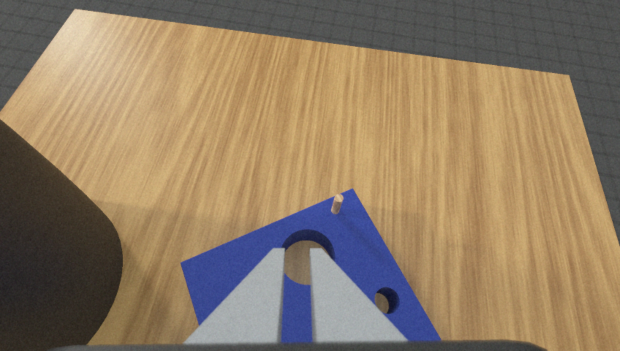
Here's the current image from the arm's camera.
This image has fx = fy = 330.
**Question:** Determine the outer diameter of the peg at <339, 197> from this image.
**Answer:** 0.2 inches

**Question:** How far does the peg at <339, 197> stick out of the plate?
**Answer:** 0.7 inches

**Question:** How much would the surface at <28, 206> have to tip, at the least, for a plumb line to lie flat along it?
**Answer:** 2°

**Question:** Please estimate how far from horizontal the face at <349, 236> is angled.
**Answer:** 0°

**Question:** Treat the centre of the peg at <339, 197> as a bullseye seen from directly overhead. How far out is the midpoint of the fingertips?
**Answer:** 1.8 inches

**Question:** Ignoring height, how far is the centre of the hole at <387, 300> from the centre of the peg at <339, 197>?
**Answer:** 2.2 inches

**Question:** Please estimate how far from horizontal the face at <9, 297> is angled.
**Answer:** 87°

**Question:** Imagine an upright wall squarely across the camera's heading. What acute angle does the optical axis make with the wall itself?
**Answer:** 27°

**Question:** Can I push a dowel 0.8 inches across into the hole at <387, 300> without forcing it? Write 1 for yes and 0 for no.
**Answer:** 0

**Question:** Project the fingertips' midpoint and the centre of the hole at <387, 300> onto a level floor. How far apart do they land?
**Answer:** 1.9 inches

